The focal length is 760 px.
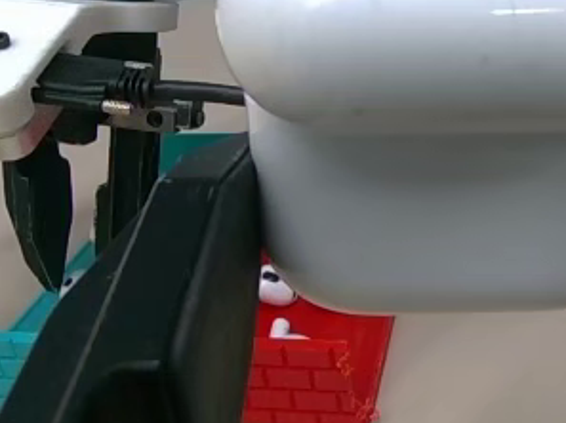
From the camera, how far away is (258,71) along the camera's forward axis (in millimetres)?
73

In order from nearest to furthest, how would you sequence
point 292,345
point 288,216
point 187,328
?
point 187,328, point 288,216, point 292,345

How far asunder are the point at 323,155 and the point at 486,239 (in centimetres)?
2.1

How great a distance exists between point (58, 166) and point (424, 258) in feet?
0.715

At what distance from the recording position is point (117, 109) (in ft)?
0.700

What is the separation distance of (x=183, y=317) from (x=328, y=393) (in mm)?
164

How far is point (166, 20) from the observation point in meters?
0.266

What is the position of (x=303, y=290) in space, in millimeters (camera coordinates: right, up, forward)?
(3, -10, 95)

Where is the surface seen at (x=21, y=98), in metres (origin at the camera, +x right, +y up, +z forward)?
(-0.068, 0.030, 0.205)

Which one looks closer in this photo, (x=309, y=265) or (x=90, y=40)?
(x=309, y=265)

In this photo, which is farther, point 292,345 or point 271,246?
point 292,345

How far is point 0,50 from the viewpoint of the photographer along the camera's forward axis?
0.691ft

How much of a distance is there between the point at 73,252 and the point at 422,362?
0.173 metres

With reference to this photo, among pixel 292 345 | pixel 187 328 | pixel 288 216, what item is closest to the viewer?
pixel 187 328

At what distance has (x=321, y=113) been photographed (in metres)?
0.075

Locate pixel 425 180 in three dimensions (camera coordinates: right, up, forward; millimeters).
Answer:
(16, 4, 83)

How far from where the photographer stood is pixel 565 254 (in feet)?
0.277

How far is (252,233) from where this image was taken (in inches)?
3.61

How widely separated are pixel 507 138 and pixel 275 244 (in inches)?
1.23

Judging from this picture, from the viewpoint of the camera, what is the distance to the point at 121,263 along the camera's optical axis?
0.237 feet

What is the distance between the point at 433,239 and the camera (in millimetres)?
87

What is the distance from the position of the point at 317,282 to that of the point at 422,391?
15.9 cm

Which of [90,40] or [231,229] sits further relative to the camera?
[90,40]
